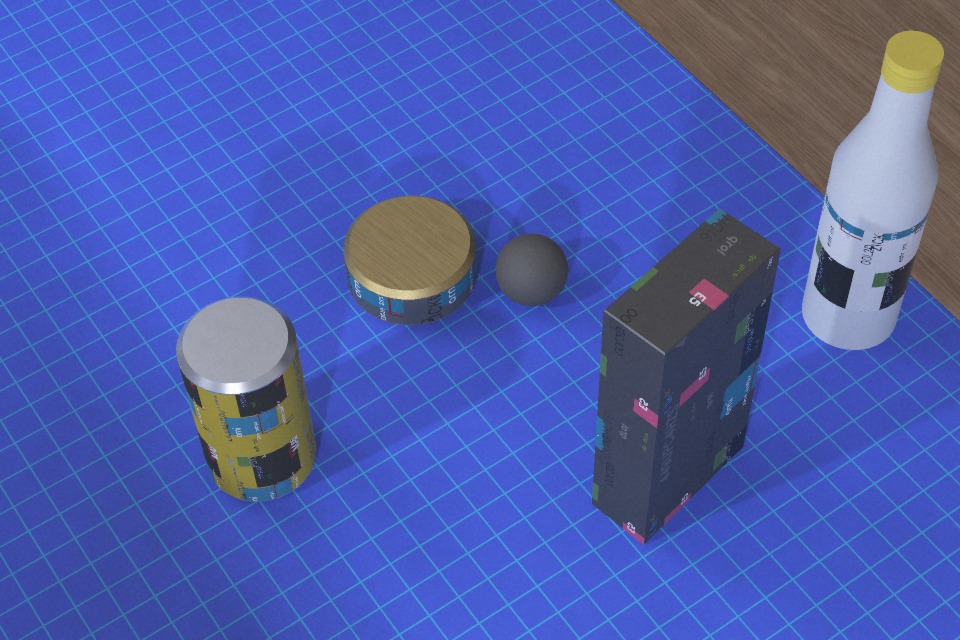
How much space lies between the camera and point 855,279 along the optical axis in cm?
102.7

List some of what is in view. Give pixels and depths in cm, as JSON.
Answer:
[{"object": "box", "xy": [680, 372], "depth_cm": 88.0}]

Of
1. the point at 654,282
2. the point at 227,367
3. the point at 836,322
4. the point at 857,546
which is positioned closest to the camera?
the point at 654,282

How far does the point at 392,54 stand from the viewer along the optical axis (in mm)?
1245

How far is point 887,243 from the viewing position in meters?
0.997

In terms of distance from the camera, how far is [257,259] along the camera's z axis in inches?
44.71

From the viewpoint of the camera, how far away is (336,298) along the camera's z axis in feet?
3.658

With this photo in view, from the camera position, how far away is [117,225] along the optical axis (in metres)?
1.155

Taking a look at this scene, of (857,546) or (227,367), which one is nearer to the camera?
(227,367)

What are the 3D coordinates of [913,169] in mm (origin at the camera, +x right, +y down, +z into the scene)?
(241, -84, 960)

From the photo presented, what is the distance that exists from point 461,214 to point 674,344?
0.960ft

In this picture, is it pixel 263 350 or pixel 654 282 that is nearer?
pixel 654 282

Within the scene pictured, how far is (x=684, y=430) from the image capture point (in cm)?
93.9

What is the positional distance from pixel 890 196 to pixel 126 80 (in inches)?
22.10

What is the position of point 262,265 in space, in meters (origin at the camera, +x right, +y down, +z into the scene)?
(-0.143, -0.036, 1.132)

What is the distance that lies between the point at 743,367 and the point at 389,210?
0.276m

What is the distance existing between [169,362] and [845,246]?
1.385 ft

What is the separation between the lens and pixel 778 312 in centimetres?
110.1
